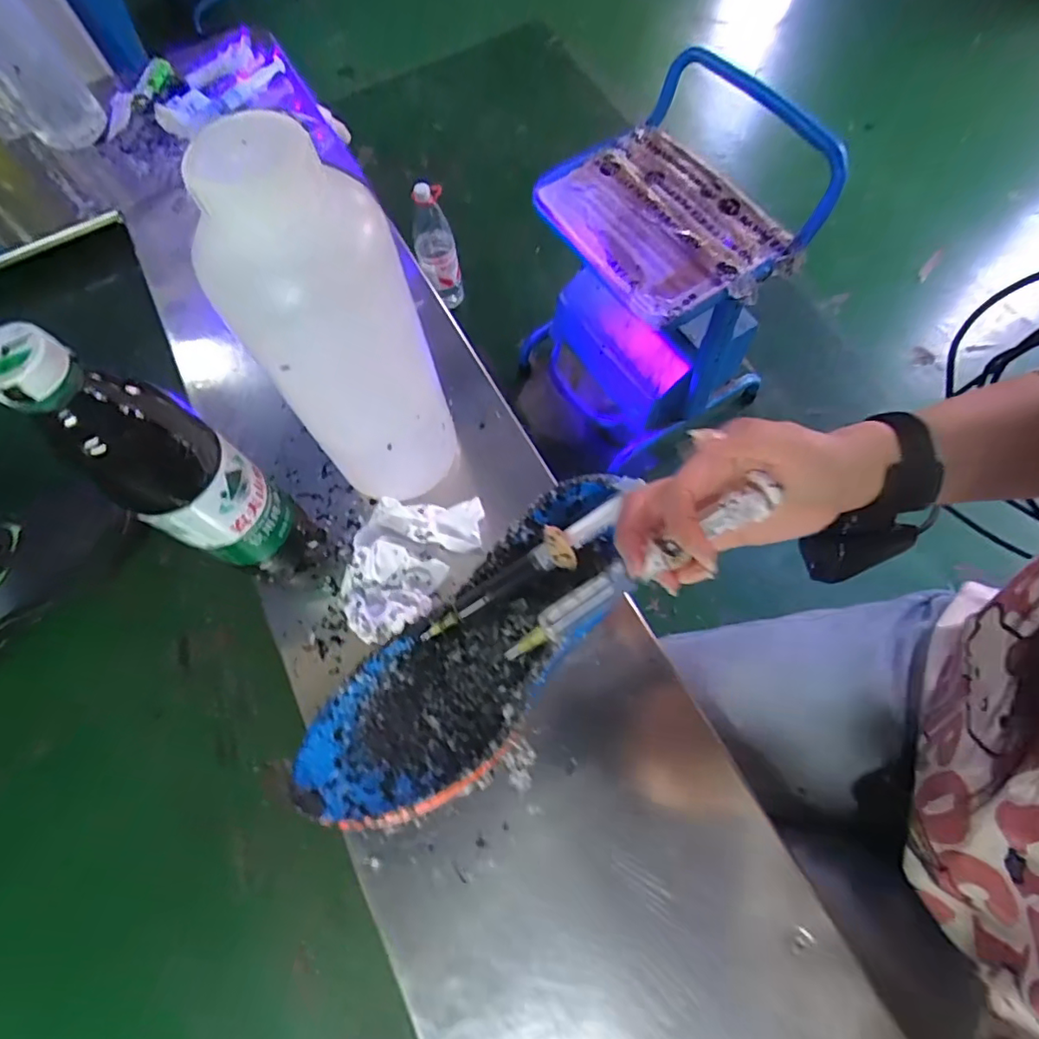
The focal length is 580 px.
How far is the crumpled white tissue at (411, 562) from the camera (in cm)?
41.8
